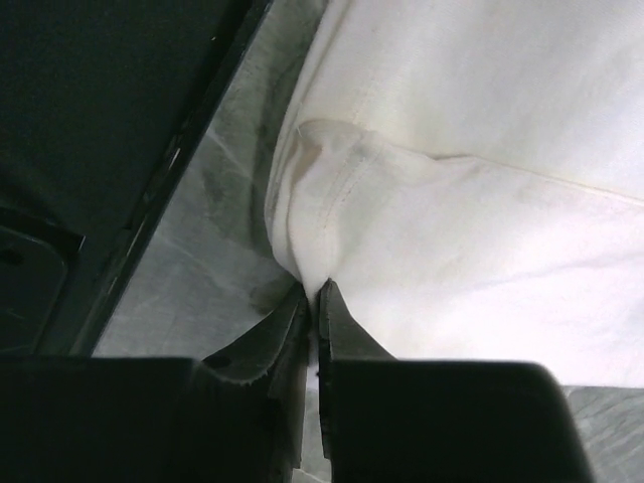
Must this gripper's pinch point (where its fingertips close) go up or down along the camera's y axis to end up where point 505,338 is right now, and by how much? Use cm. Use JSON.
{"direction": "down", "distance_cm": 3.0}

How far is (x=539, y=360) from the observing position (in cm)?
20.5

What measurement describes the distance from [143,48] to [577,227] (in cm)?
16.4

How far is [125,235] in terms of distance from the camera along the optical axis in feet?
0.432

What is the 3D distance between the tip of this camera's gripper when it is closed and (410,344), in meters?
0.062

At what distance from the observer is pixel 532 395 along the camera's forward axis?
0.032 meters

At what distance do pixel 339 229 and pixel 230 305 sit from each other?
5.3 centimetres

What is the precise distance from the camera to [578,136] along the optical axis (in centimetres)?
13.7

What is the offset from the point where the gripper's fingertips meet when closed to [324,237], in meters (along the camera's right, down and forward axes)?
(0.003, -0.019, -0.006)

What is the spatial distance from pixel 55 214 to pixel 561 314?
0.691 ft

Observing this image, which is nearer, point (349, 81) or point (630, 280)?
point (349, 81)

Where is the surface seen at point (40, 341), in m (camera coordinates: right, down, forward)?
(-0.108, 0.038, 0.146)

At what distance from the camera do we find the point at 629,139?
14.0 centimetres

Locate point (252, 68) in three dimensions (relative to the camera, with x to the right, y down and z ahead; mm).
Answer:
(-22, -47, 109)

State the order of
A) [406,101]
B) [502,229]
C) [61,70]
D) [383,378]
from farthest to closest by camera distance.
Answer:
[502,229]
[406,101]
[61,70]
[383,378]

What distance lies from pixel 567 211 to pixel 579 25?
2.63 inches

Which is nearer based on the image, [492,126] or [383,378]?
[383,378]

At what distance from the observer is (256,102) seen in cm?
11.4

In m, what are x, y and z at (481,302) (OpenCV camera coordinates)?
(0.067, 0.028, 0.173)

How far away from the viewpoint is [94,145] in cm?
11.3

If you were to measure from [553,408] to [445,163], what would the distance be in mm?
113

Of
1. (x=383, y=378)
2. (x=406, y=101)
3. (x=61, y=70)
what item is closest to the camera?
(x=383, y=378)

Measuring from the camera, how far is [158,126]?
11.3cm

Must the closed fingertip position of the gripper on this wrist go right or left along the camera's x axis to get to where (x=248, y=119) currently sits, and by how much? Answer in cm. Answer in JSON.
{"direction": "left", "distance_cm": 1.9}

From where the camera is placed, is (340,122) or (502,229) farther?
(502,229)

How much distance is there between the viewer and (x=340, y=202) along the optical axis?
0.453ft

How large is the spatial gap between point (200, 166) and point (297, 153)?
3.0 centimetres
